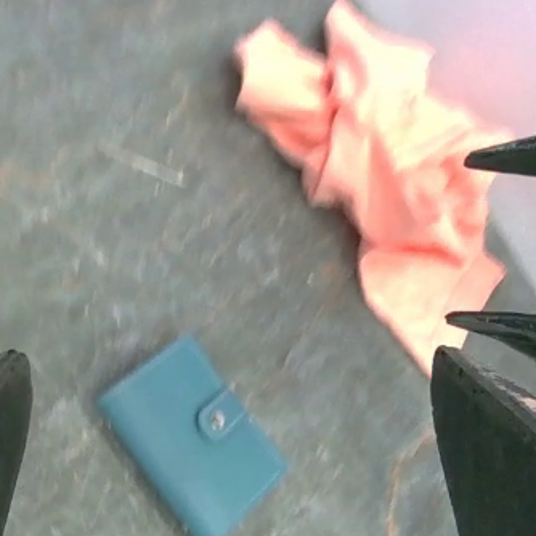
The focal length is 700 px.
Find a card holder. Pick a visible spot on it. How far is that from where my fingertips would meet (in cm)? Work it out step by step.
Where the fingertips would meet: pixel (228, 366), depth ≈ 14.9 cm
Card holder: pixel (209, 461), depth ≈ 39.8 cm
Forward = object depth - fingertip depth = 39.8 - 14.9 = 24.9 cm
Right of the fingertips ≈ -1.4 cm
Down from the fingertips ≈ 8.6 cm
Total distance = √(forward² + right² + down²) = √(24.9² + (-1.4)² + 8.6²) = 26.4 cm
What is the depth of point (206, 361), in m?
0.427
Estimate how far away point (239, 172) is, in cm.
55.4
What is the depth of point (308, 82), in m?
0.557
